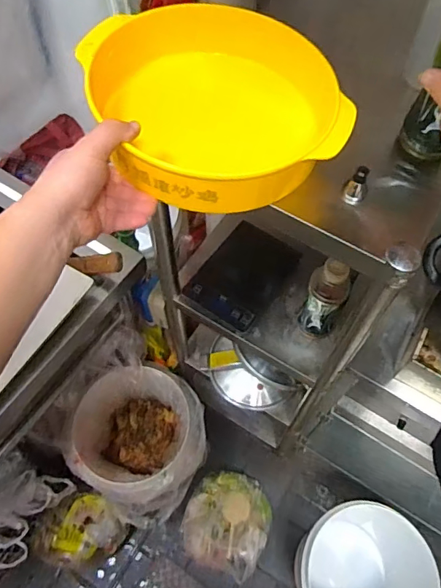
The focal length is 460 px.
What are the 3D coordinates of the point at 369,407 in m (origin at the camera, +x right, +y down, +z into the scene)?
(0.326, 0.248, 1.006)

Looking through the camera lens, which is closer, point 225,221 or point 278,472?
point 225,221

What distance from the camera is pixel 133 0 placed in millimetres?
662

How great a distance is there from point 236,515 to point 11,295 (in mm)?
1230

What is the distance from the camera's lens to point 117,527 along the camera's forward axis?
1366 mm

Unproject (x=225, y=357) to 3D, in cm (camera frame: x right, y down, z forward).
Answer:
(1.4, 17.0, 126.0)

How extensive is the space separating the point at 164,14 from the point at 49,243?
0.349 meters

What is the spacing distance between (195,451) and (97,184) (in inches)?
38.33

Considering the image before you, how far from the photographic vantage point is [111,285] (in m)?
0.961

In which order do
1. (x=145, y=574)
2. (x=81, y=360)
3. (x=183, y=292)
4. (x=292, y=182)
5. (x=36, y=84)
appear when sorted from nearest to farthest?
(x=292, y=182) → (x=183, y=292) → (x=81, y=360) → (x=36, y=84) → (x=145, y=574)

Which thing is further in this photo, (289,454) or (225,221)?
(289,454)

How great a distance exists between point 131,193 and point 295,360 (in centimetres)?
51.4

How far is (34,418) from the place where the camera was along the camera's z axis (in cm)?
107.4

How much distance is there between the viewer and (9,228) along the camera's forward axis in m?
0.396

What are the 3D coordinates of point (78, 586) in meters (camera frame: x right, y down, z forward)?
(-0.428, 0.884, 1.460)

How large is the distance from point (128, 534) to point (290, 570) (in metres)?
0.513

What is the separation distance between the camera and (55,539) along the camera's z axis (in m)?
1.374

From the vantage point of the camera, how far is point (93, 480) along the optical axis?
120.7 cm

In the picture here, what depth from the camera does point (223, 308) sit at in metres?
0.940

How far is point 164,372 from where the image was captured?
4.337 ft

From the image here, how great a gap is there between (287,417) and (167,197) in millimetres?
858

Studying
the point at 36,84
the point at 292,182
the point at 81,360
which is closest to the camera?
the point at 292,182

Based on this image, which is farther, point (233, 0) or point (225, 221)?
point (225, 221)
